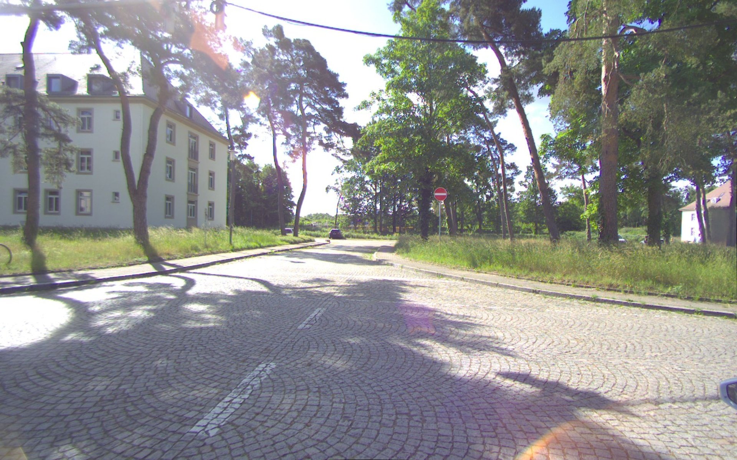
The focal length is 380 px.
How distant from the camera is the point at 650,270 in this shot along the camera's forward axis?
1030 cm

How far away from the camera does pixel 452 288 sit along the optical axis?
32.0 ft

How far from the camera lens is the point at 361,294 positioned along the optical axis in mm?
8333

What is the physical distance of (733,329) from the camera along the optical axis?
6140 mm

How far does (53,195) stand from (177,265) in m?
30.3

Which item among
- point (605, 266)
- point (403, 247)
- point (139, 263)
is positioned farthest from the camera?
point (403, 247)

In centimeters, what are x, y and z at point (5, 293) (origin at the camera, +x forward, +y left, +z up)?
(783, 759, -120)

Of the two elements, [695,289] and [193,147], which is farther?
[193,147]

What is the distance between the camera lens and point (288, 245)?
86.5ft

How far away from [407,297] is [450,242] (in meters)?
8.49

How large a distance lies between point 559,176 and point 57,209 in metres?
63.0

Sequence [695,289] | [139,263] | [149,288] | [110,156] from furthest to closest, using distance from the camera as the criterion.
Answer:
1. [110,156]
2. [139,263]
3. [695,289]
4. [149,288]

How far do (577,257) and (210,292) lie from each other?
10552 millimetres

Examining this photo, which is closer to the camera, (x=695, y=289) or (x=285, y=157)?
(x=695, y=289)

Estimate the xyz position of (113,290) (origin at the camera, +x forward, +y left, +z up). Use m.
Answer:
(7.94, 5.43, -1.16)

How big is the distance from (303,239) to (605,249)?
91.9 ft

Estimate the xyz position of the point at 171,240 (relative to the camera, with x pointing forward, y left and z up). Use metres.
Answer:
(17.10, 9.06, -0.34)

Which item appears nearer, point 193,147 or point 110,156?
point 110,156

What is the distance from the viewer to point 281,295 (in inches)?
314

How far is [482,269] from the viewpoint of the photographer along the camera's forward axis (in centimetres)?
1360

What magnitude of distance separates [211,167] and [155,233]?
30.2m

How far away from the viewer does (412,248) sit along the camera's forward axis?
65.9ft

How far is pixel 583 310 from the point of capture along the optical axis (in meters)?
7.51
